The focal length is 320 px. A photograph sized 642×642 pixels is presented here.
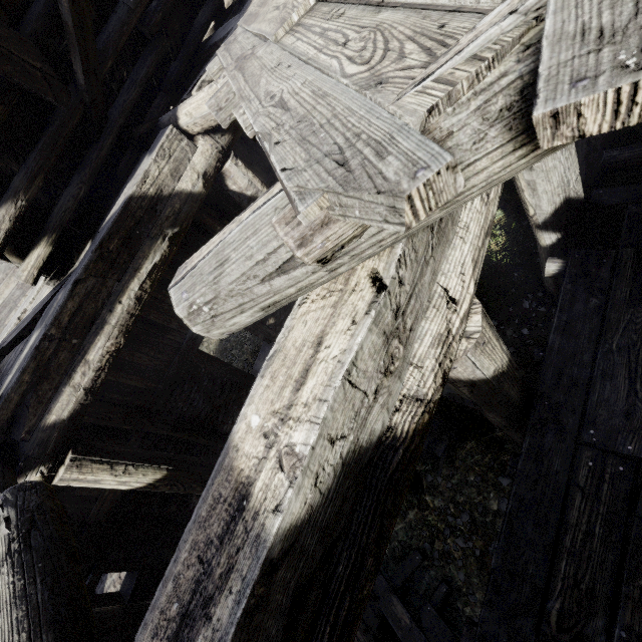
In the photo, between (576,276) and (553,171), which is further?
(576,276)

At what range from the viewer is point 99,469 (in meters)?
4.25

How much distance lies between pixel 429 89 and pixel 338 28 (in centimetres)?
110

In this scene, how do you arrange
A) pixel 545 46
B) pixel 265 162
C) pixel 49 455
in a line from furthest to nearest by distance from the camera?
pixel 265 162
pixel 49 455
pixel 545 46

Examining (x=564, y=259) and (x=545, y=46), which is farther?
(x=564, y=259)

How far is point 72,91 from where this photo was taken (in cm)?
381

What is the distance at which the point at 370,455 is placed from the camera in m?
1.33

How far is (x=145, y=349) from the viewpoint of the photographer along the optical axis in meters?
7.02

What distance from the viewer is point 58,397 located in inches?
150

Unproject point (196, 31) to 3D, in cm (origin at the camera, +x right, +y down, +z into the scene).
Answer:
(-219, -507, 563)

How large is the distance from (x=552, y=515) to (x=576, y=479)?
381 mm

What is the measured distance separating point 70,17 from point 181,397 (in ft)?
22.5

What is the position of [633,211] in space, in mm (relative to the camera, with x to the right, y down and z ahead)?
(3396, -1194, 3488)

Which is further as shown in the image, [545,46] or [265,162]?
[265,162]

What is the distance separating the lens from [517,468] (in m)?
3.15

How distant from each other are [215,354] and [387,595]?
1003 centimetres

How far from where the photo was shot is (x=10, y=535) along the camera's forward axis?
6.80 feet

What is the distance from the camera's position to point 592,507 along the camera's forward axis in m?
2.75

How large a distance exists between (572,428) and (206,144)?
5629mm

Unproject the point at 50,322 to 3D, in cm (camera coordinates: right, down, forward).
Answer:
(-309, 2, 367)

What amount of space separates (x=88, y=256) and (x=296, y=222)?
3927 millimetres

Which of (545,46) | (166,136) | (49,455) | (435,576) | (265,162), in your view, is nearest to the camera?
(545,46)

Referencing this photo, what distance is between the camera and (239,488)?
3.81ft
